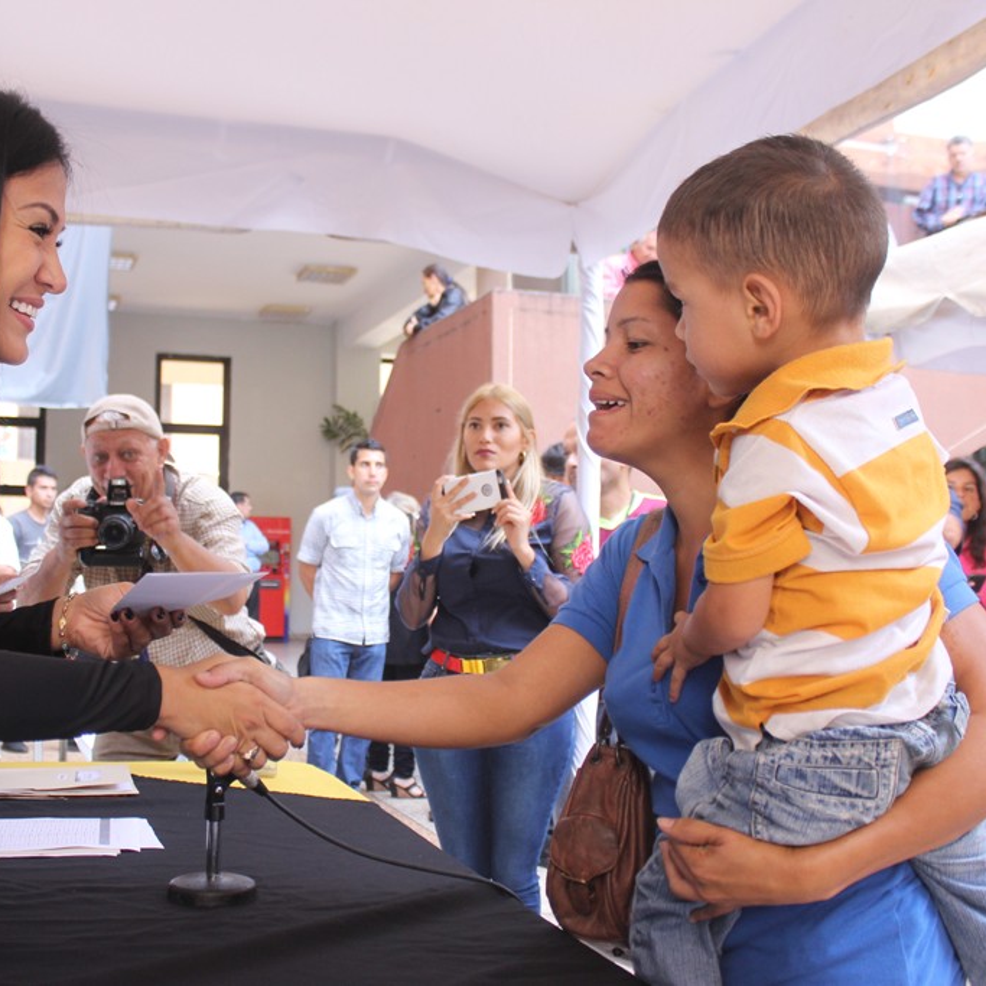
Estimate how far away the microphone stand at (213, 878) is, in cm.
156.8
